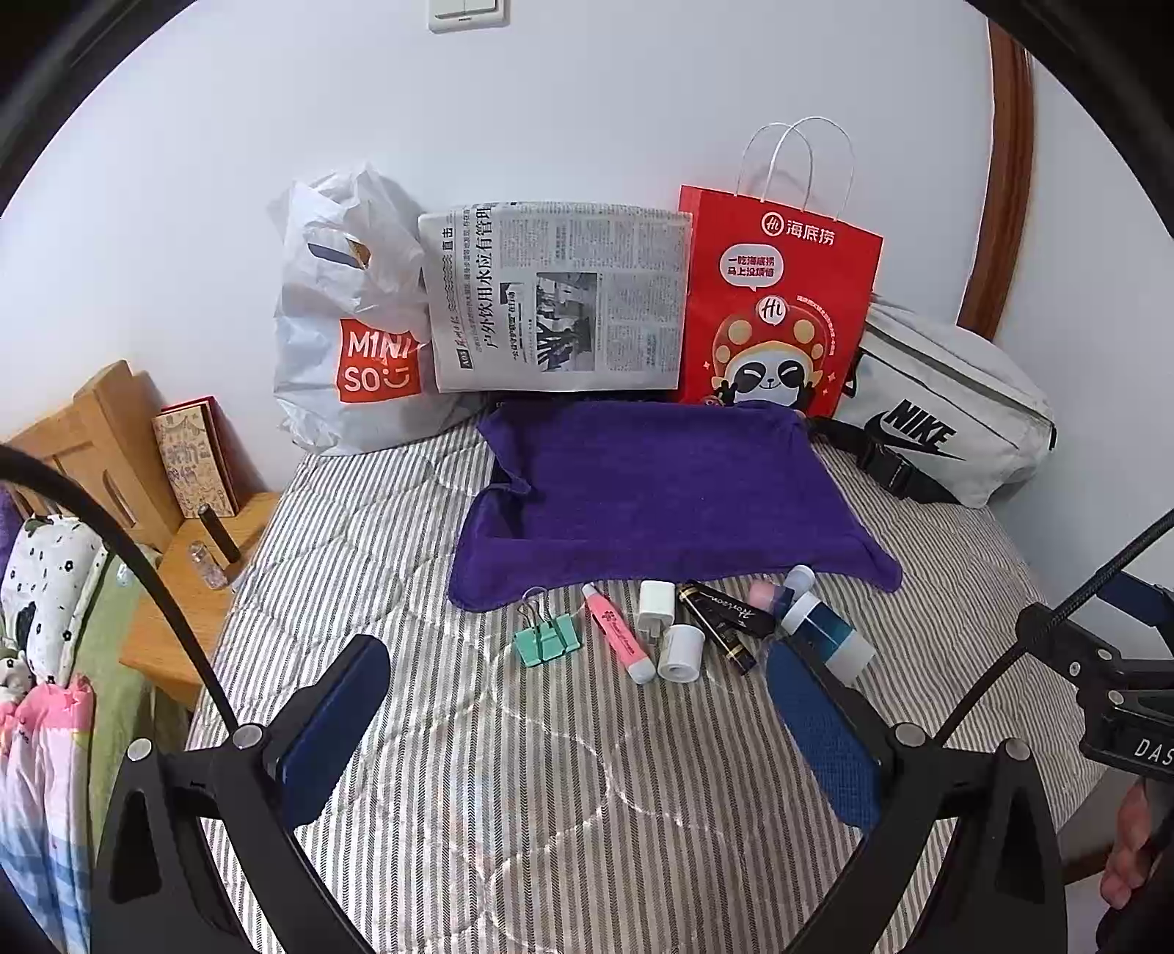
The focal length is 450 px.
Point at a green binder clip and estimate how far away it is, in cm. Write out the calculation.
Location: (548, 637)
Edge pixels: (513, 636), (570, 616)
Apparent span = sqrt((570 - 513)^2 + (636 - 616)^2) = 60 px
Physical span ≈ 4.1 cm
Distance from the camera = focal length * physical span / apparent span = 450 * 4.1 / 60 = 30.7 cm
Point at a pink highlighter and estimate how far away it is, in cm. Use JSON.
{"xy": [629, 654], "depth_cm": 29.4}
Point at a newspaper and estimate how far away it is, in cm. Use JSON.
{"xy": [544, 296], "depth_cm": 41.0}
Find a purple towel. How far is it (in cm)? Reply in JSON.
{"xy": [596, 488], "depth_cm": 42.5}
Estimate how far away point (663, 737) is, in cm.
25.9
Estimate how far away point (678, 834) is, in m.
0.210
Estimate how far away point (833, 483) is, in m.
0.395
